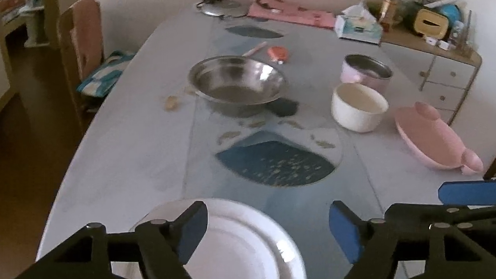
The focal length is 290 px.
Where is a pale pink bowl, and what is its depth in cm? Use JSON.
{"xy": [433, 142], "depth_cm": 56.3}
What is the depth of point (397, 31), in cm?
116.2
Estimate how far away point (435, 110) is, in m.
0.621
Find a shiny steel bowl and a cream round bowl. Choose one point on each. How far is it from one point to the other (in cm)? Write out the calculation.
Shiny steel bowl: at (236, 85), depth: about 60.9 cm
Cream round bowl: at (359, 117), depth: about 52.5 cm
Gap across the image: about 24.8 cm
Depth gap = 60.9 - 52.5 = 8.4 cm
Straight-line distance = sqrt(gap across the image^2 + depth gap^2) = sqrt(24.8^2 + 8.4^2) = 26.2 cm
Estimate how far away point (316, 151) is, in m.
0.502
